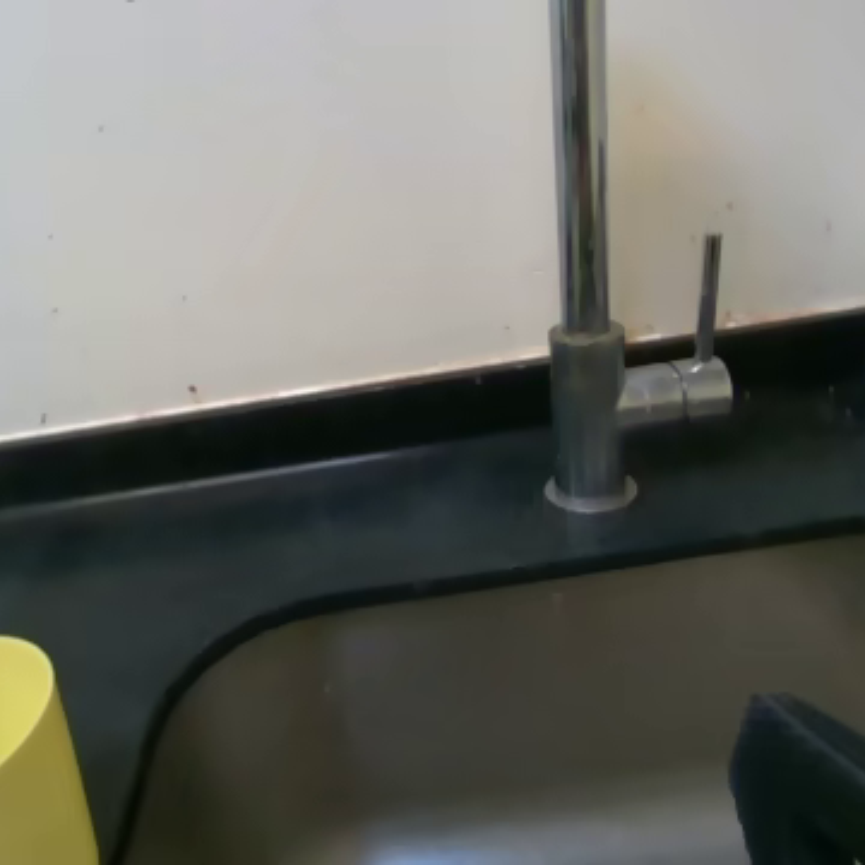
For a narrow frame that holds only half the photo, right or left, which half should go in so the faucet is included? Right.
Camera's-eye view: which sideways move, right or left, would carry the gripper clear of the faucet? Left.
